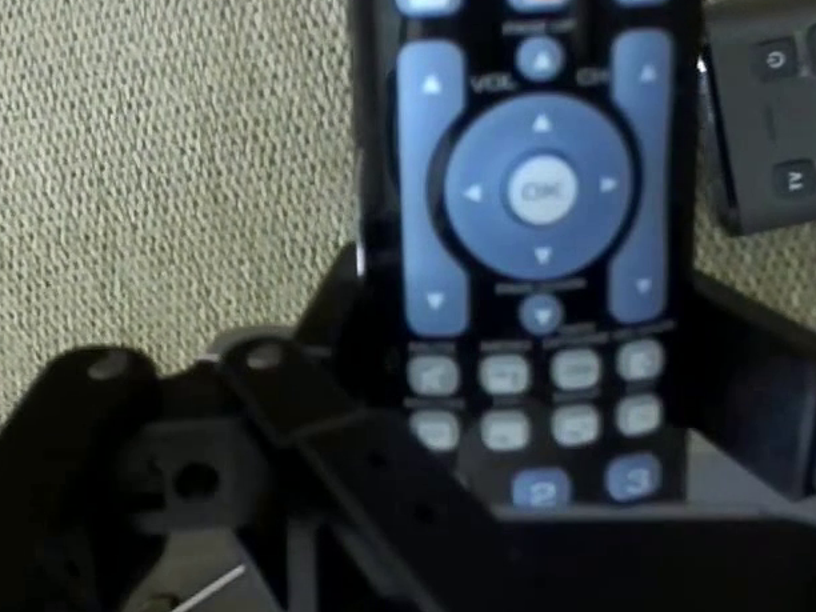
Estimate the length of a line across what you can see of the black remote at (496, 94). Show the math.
Physical size ≈ 5.0 cm
Edges: (356, 94), (695, 94)
Size in pixels = 695 - 356 = 339 px
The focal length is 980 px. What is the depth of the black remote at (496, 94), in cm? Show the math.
Distance from the camera = focal length × physical size / size in pixels = 980 × 5.0 / 339 = 14.5 cm
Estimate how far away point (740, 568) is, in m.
0.09
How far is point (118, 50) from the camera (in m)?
0.26
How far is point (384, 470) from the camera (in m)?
0.09
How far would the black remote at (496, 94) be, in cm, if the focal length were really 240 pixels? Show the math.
Distance from the camera = focal length × physical size / size in pixels = 240 × 5.0 / 339 = 3.5 cm
